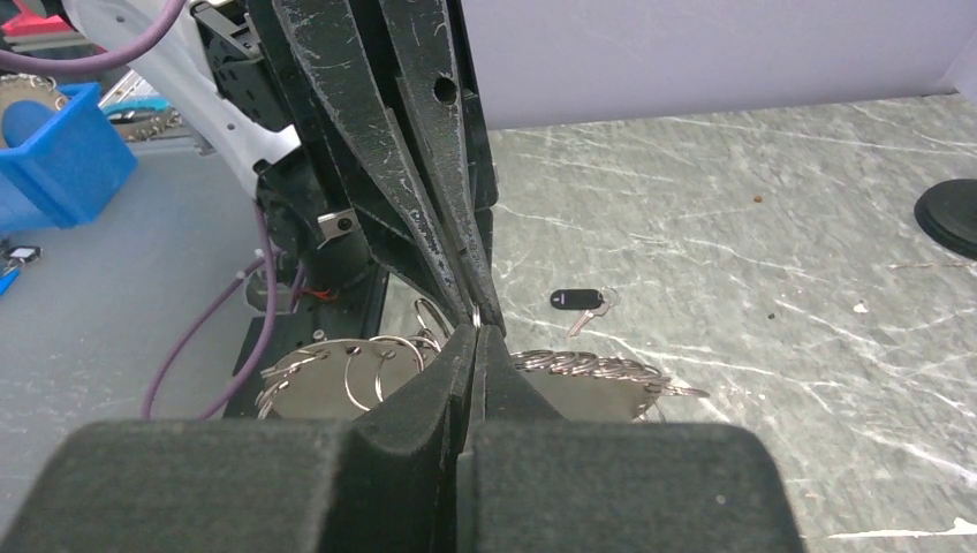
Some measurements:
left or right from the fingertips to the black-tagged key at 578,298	right
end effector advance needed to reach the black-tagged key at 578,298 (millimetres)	205
